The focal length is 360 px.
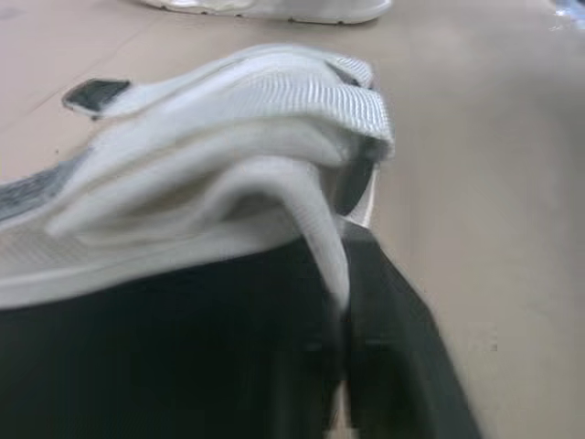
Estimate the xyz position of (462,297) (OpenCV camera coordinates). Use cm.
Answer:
(6.2, 2.9, 13.3)

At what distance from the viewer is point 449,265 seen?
144 mm

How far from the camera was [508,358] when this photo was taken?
116 mm

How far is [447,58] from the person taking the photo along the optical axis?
0.29m

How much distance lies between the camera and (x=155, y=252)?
0.09 m

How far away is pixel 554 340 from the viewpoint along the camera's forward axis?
0.396 feet

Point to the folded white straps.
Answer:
(275, 119)

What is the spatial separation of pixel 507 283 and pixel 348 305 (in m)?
0.11

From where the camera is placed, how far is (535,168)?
189 mm

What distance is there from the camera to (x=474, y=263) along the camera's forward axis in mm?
144

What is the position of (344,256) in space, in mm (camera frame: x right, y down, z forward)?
(9, 7, 68)

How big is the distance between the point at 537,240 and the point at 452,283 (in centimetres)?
4.9

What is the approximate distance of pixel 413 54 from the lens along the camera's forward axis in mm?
291

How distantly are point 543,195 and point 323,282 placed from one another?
16.3 centimetres
